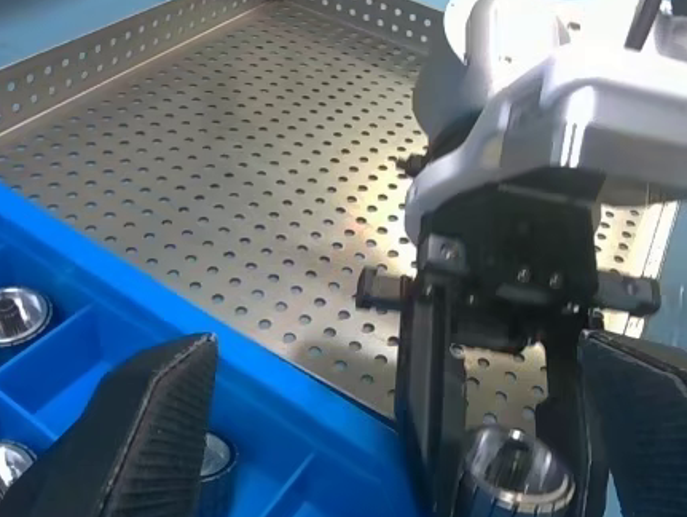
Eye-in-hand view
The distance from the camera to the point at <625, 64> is 14.2 cm.
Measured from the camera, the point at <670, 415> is 7.8 cm away.
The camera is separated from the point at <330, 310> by 34.1 cm.
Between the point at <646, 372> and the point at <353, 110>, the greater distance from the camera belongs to the point at <353, 110>.
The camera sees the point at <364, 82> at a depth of 54.4 cm.
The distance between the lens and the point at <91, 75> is 48.2 cm.
